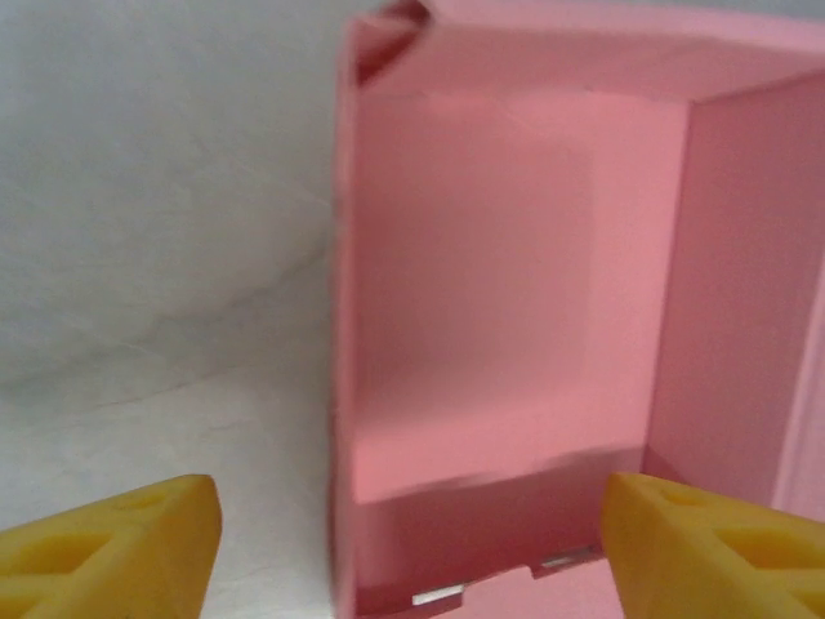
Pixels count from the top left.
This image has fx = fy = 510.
Left or right: where is the pink box at pixel (580,295) relative to the jaws?
Right!
Quick check: fingertips to the pink box at pixel (580,295), along the approach axis, how far? Roughly is fine.
Around 82 mm to go.
